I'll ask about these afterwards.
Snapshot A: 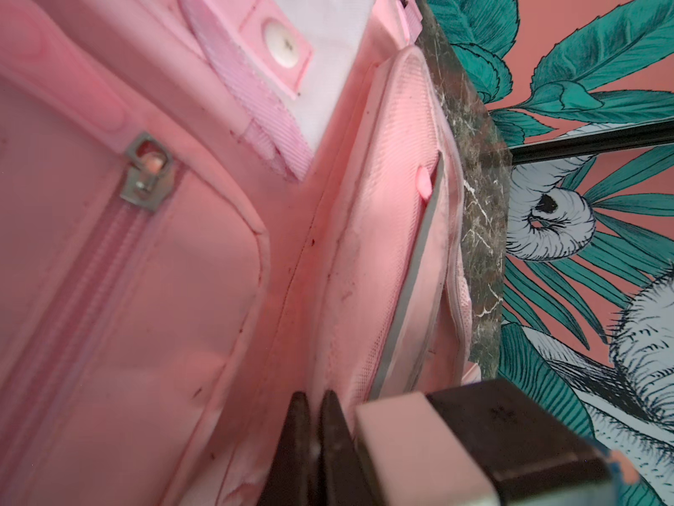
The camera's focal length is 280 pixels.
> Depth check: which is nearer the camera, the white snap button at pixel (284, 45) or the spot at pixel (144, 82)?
Going with the spot at pixel (144, 82).
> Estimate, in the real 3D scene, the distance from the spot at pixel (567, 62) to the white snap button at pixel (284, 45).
That's roughly 55.3 cm.
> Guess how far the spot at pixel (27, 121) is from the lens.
5.5 cm or so.
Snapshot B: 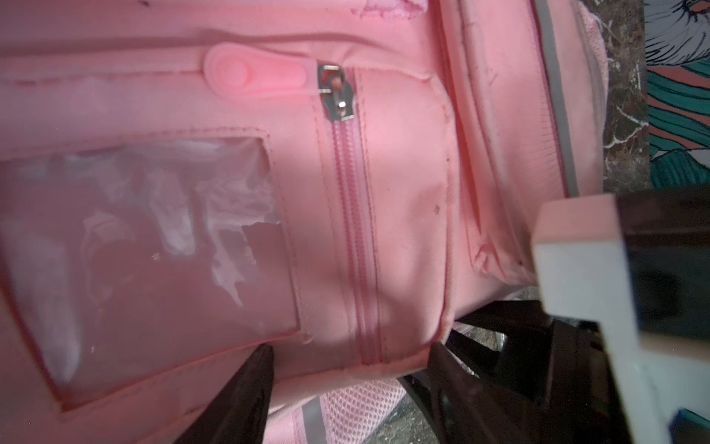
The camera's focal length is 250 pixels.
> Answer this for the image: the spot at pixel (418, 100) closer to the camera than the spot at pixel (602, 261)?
No.
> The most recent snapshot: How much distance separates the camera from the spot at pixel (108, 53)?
Looks like 6.5 cm.
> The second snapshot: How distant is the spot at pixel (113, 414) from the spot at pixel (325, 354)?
Best guess: 7.1 cm.
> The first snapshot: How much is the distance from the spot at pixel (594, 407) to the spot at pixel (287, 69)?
~77.7 cm
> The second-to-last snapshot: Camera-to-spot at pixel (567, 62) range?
Roughly 45.2 cm from the viewpoint.
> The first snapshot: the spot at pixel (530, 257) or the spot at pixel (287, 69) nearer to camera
the spot at pixel (287, 69)
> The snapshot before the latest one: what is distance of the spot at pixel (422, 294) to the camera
I'd estimate 17.8 cm.
